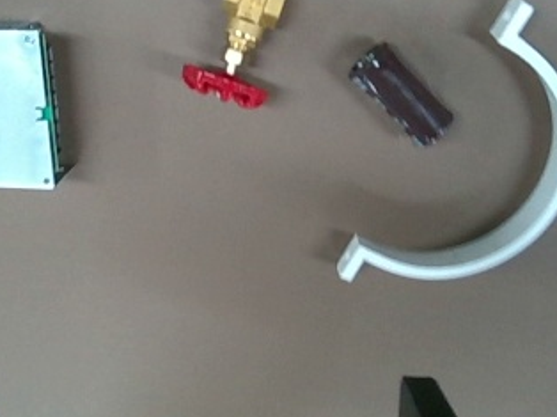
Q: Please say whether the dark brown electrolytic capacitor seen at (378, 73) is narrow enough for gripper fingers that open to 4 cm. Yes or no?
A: yes
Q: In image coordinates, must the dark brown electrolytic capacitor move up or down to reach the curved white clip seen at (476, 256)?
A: down
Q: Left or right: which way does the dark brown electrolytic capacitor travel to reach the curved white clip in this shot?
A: right
